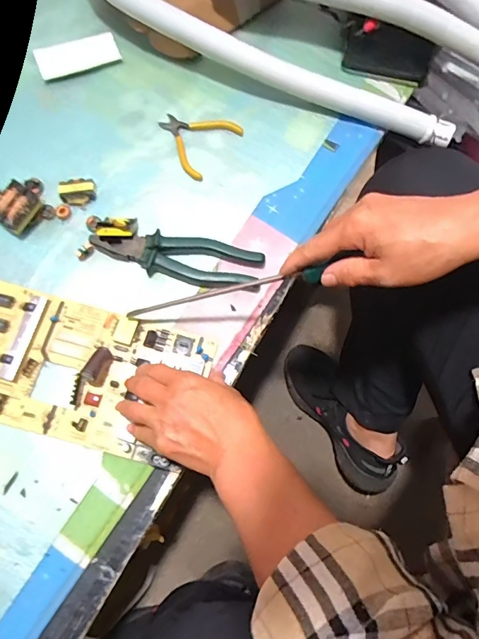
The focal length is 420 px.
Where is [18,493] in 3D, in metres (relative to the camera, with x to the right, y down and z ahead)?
(-0.219, 0.172, 0.414)

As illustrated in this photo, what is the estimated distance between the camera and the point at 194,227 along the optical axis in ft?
1.661

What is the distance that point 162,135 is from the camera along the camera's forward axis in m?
0.534

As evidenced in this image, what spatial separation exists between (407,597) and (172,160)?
1.613ft

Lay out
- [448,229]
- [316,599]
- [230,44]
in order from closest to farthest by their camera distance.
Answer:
[316,599]
[448,229]
[230,44]

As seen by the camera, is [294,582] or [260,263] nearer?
[294,582]

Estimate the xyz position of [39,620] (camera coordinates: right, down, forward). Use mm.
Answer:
(-186, 279, 388)

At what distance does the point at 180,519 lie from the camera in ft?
2.171

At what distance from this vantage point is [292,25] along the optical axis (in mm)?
598

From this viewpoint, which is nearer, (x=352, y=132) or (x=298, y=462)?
(x=352, y=132)

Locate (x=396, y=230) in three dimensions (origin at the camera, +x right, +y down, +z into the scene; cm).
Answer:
(11.3, -6.4, 30.1)

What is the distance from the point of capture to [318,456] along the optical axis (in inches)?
28.15

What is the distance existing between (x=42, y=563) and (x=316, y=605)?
0.957 feet

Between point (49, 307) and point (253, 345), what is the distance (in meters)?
0.232

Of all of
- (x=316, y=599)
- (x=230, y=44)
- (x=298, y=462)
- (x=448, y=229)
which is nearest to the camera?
(x=316, y=599)

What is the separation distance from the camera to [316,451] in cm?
71.7

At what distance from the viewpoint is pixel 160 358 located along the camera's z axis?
1.510 ft

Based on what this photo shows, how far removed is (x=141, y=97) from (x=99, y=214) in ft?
0.585

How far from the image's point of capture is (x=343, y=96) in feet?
1.730

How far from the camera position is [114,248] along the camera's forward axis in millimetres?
476

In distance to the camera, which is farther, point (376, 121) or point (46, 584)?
point (376, 121)

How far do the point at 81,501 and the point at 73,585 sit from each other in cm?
7.4

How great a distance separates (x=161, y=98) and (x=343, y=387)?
1.542 feet
